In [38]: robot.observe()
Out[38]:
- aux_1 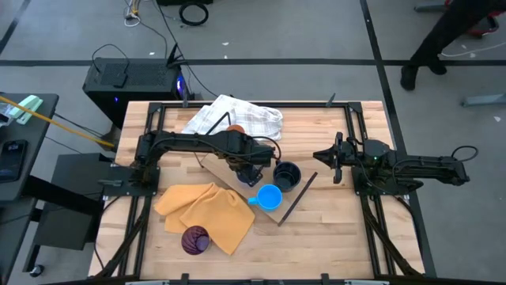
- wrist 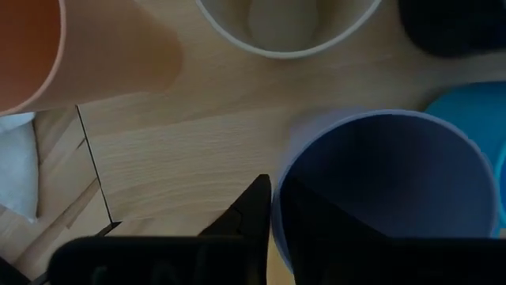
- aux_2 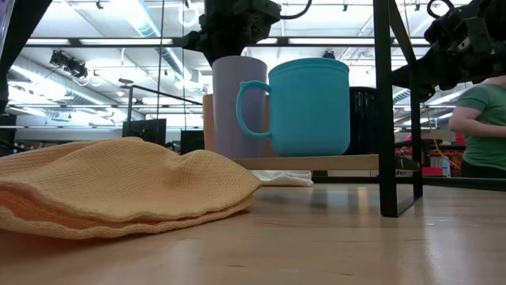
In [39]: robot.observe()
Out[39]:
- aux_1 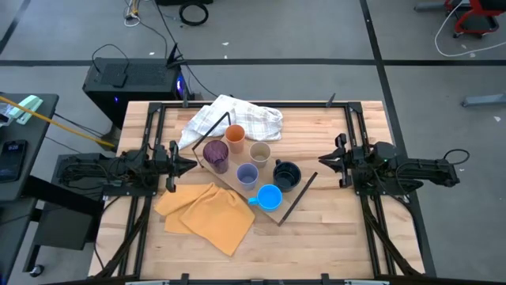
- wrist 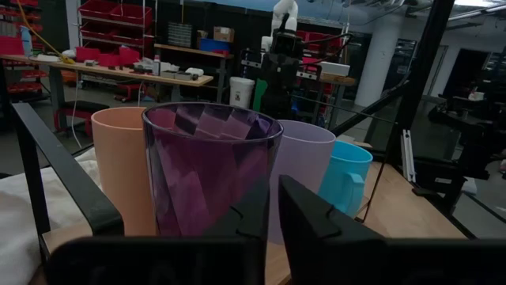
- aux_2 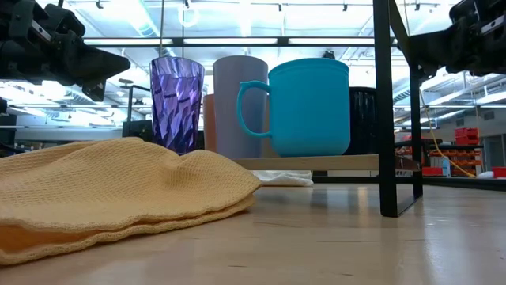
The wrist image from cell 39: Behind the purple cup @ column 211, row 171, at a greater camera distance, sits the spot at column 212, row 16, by 4632 mm.
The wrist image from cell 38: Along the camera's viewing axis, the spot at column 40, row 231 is 307 mm out.
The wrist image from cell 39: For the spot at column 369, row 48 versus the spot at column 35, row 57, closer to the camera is the spot at column 35, row 57.
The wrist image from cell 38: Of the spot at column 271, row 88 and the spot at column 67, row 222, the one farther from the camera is the spot at column 67, row 222.
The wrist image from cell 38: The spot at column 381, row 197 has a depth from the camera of 134 mm.
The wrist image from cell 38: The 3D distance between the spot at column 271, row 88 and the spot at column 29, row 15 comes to 158 mm.
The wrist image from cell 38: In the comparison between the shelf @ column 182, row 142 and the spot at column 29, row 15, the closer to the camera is the spot at column 29, row 15.
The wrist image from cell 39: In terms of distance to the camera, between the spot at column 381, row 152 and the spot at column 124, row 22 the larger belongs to the spot at column 124, row 22.
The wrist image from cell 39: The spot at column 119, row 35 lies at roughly 4621 mm from the camera.
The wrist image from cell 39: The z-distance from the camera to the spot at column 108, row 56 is 2486 mm.
